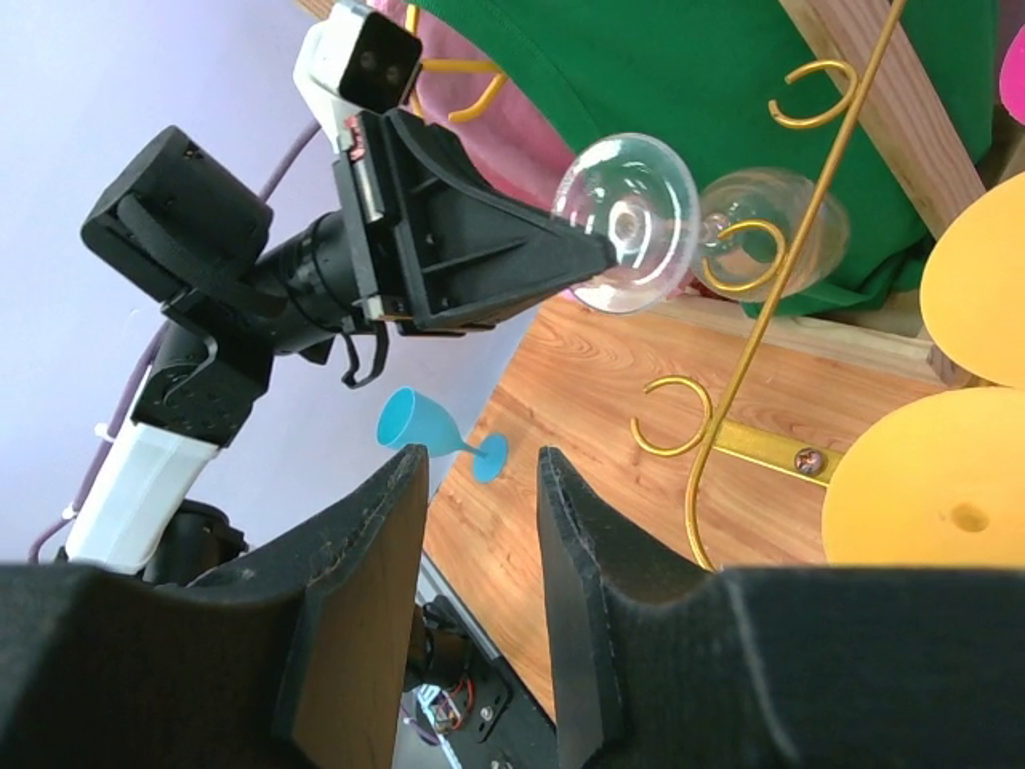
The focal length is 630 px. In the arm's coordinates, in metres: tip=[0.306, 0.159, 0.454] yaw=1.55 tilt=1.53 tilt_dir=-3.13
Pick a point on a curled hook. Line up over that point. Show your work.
Curled hook: at (798, 124)
Going straight down, the gripper lands at: (984, 707)
Error right in the image ~ 0.077 m (measured parallel to the ground, though from here the point appears left of the landing spot)
Error up in the image ~ 0.297 m
Image right, in the arm's axes = (cos(yaw), sin(yaw)) = (cos(1.55), sin(1.55)) = (0.021, 1.000)
Image up, in the arm's axes = (-sin(yaw), cos(yaw)) = (-1.000, 0.021)
Move = error right * image right + error up * image up = 0.077 * (0.021, 1.000) + 0.297 * (-1.000, 0.021) = (-0.295, 0.083) m
Goal = tip + move = (0.306, 0.159) + (-0.295, 0.083) = (0.011, 0.242) m
Length of the move = sqrt((-0.295)**2 + 0.083**2) = 0.306 m
Lined up to begin with (within 0.02 m)? 0.306 >= 0.02, so no
